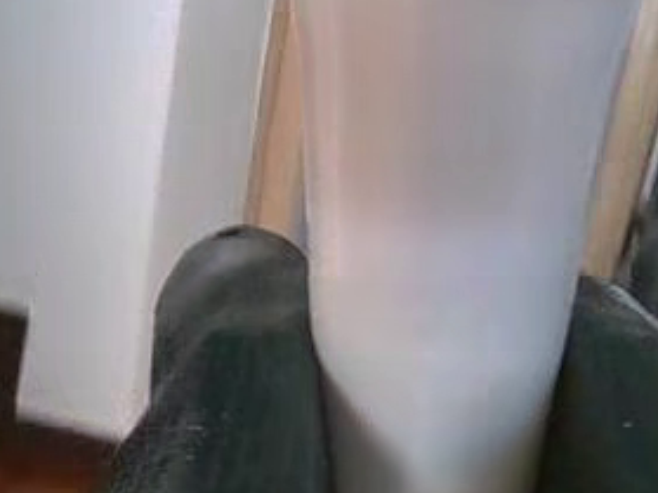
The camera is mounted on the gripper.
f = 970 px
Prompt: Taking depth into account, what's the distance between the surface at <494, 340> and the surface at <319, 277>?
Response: 1.4 cm

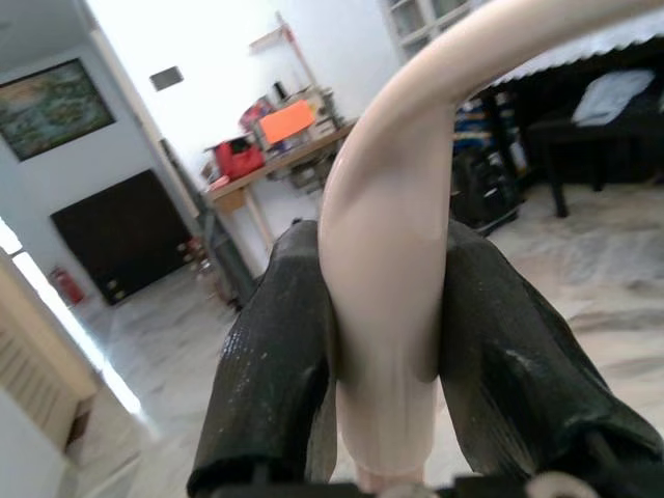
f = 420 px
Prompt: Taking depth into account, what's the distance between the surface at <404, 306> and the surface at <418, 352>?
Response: 1.2 cm

